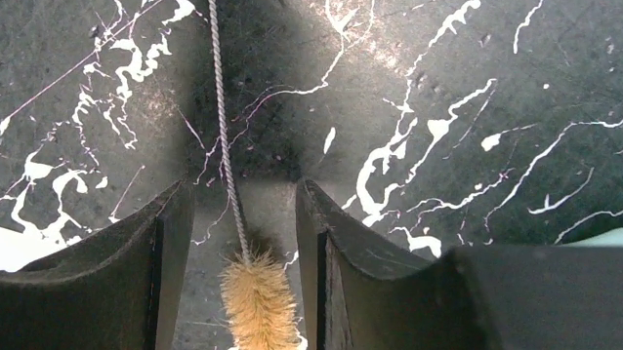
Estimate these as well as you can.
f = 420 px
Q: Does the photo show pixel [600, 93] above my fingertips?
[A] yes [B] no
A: A
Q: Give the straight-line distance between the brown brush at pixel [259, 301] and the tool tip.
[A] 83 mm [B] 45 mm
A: B
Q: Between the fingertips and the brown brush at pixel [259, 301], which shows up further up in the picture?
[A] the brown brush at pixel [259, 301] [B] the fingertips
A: B
